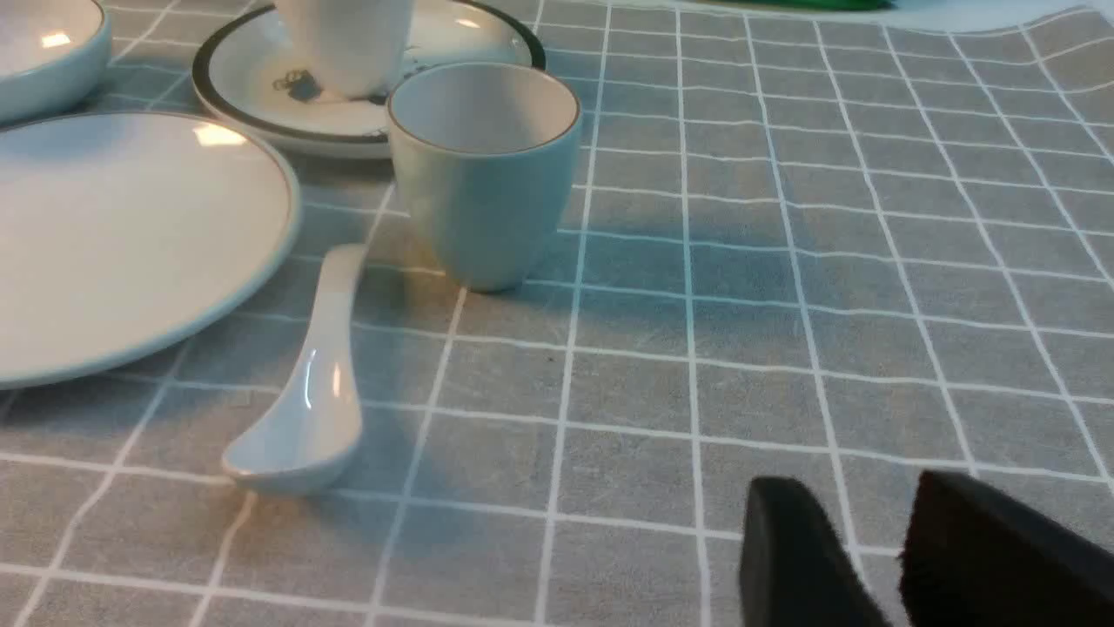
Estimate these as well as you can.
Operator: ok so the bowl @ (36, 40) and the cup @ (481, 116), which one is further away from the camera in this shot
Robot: the bowl
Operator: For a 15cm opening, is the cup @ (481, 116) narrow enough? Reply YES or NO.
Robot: YES
